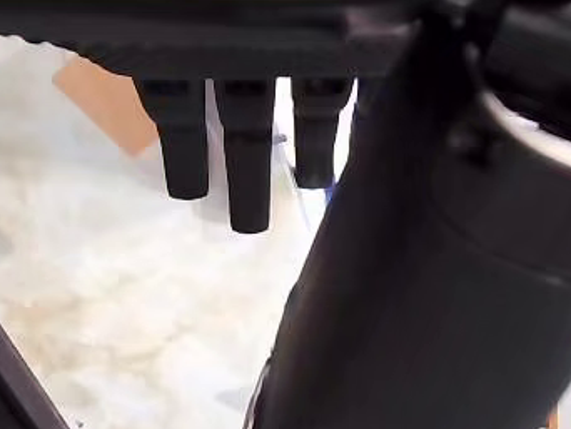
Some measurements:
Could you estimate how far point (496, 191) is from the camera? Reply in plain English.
0.051m.

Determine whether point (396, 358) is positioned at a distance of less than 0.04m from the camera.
no

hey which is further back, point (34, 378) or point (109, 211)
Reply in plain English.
Point (34, 378), I'd say.

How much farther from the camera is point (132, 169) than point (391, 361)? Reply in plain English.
by 0.129m

